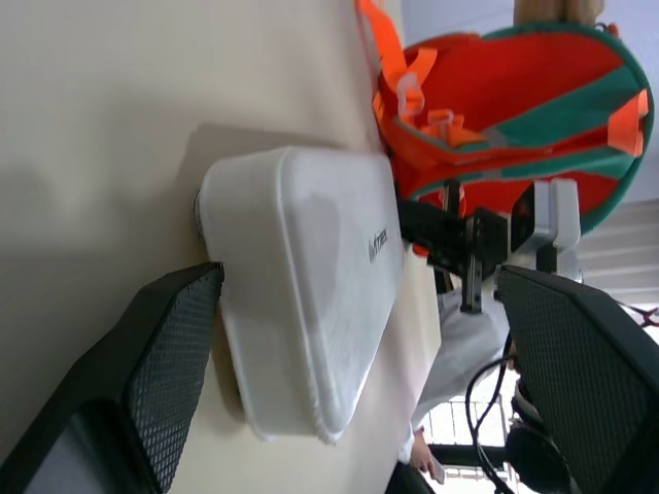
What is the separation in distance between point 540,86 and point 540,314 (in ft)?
1.21

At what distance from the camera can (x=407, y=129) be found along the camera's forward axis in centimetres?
38.7

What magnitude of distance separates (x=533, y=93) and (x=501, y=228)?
16.2 centimetres

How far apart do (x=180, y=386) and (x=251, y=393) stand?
0.149 ft

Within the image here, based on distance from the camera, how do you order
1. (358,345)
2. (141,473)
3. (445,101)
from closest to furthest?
(141,473) → (358,345) → (445,101)

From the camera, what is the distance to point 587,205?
0.42m

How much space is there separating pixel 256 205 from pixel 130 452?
0.06 m

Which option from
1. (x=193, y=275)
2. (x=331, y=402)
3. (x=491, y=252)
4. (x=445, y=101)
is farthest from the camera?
(x=445, y=101)

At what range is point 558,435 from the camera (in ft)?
0.24

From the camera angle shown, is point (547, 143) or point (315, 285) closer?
point (315, 285)

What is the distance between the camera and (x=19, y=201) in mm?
78

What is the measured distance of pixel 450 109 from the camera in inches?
15.68

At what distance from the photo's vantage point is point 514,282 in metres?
0.10

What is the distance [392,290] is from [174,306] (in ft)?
0.57

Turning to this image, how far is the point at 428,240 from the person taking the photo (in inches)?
13.88

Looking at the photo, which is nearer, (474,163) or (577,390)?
(577,390)

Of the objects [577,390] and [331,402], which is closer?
[577,390]

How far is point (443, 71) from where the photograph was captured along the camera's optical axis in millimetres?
398

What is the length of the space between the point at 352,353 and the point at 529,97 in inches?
13.72

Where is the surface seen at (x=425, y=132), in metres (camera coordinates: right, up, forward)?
(0.093, 0.111, 0.387)

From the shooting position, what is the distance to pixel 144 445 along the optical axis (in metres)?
0.06

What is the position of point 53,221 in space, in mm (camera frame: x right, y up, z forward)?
(-58, 6, 84)

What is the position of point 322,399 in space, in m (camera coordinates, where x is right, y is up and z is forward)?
(-0.002, -0.042, 0.111)
